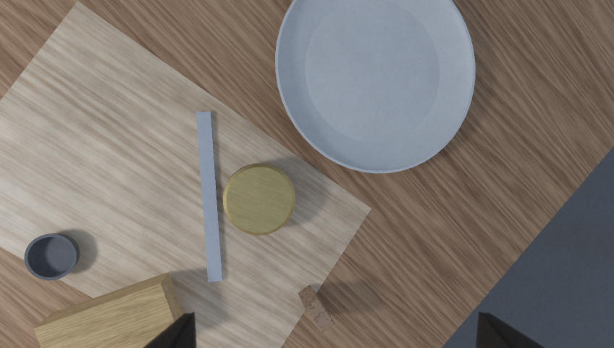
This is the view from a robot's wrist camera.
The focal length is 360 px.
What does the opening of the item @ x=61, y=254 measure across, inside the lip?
approx. 1.8 inches

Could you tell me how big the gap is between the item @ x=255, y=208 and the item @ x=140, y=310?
approx. 3.8 inches

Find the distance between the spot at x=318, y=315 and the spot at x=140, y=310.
approx. 7.8 inches

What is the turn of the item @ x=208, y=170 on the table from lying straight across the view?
approx. 87 deg

